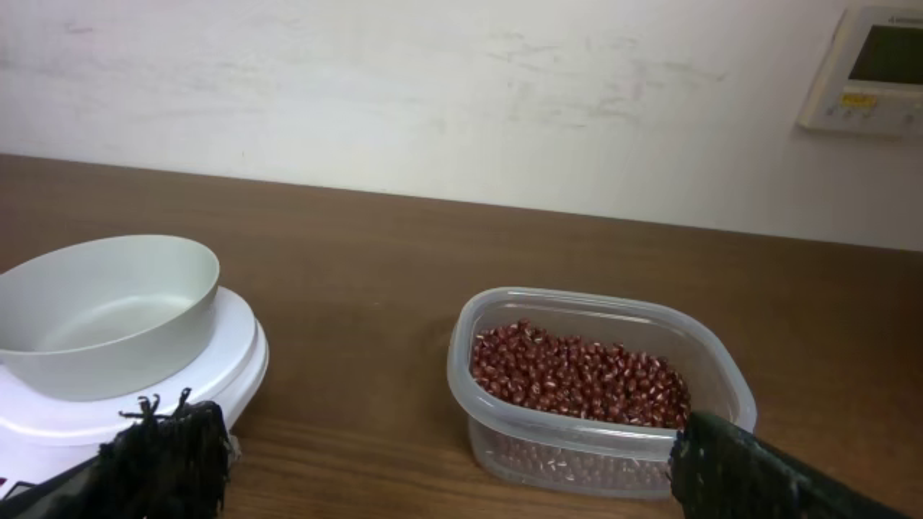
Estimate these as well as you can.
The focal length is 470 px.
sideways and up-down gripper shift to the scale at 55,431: 20.7 centimetres left and 10.9 centimetres down
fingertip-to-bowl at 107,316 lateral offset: 23.4 centimetres left
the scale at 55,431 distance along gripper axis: 10.7 centimetres
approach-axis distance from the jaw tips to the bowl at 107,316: 19.1 centimetres
